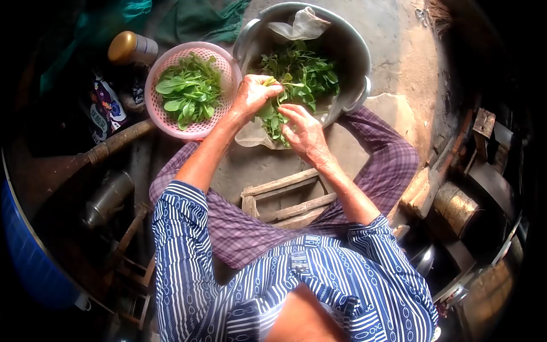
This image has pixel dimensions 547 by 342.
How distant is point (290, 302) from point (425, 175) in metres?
1.24

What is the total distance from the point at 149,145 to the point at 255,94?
0.66 metres

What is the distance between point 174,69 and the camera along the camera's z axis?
456mm

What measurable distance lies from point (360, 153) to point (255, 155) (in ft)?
1.67

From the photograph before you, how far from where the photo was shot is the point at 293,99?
54.9 centimetres

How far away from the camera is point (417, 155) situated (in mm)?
293

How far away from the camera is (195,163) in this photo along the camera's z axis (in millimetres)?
257

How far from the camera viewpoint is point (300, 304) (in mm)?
179

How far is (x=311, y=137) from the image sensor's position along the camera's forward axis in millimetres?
286

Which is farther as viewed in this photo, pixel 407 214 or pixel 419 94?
pixel 407 214

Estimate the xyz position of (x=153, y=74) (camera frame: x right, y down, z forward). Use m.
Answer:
(-0.361, -0.325, 0.396)

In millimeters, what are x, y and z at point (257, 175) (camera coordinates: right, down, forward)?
(-43, -3, 788)

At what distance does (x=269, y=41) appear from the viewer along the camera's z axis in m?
0.43

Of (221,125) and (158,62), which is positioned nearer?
(221,125)

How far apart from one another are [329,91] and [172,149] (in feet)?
2.38

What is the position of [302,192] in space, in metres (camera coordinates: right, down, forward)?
(0.172, 0.077, 0.838)

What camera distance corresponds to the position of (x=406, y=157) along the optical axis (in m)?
0.30

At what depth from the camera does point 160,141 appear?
2.306 feet

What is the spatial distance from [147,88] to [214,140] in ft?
1.34

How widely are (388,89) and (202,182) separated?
0.89 meters

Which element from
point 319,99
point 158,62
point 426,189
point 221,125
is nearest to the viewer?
point 221,125

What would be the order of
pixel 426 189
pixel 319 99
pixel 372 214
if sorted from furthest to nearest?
pixel 426 189
pixel 319 99
pixel 372 214

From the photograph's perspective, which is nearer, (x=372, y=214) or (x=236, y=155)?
(x=372, y=214)
